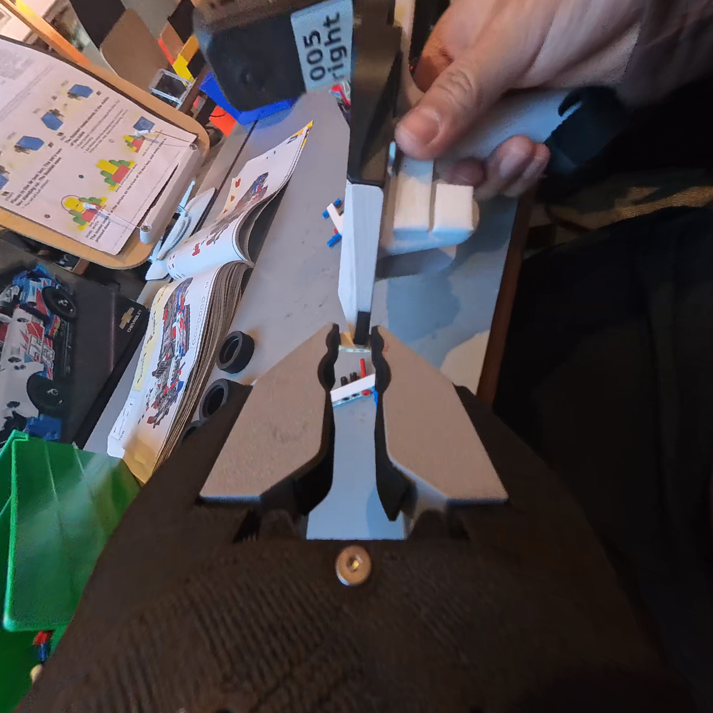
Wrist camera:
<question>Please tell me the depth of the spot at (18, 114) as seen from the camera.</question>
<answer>469 millimeters</answer>
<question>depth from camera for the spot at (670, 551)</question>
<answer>159 millimeters</answer>
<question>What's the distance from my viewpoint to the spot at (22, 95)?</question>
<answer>477 millimeters</answer>
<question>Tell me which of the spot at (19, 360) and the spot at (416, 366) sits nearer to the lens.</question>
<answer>the spot at (416, 366)</answer>
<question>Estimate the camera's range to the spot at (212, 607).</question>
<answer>45 millimeters</answer>
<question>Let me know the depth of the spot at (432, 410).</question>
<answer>86 millimeters</answer>
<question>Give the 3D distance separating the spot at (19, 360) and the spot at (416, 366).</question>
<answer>654 millimeters</answer>
